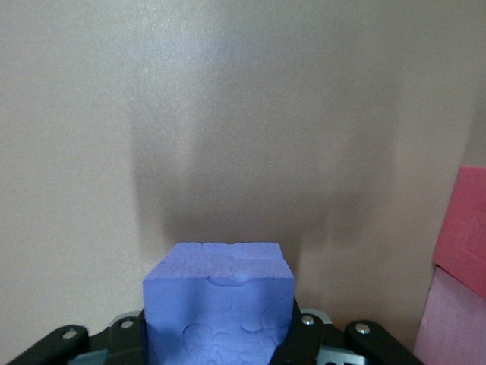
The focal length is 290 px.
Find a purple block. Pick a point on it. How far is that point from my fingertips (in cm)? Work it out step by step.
Where the fingertips would meet: pixel (225, 290), depth ≈ 16.4 cm
Purple block: pixel (218, 299), depth ≈ 10.5 cm
Ahead = object depth - fingertip depth = 10.5 - 16.4 = -5.9 cm
Right of the fingertips ≈ 0.1 cm
Down from the fingertips ≈ -1.8 cm
Straight-line distance = √(ahead² + right² + down²) = √((-5.9)² + 0.1² + (-1.8)²) = 6.2 cm
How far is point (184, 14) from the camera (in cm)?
15.1
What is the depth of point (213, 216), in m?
0.165
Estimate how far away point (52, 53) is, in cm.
15.0
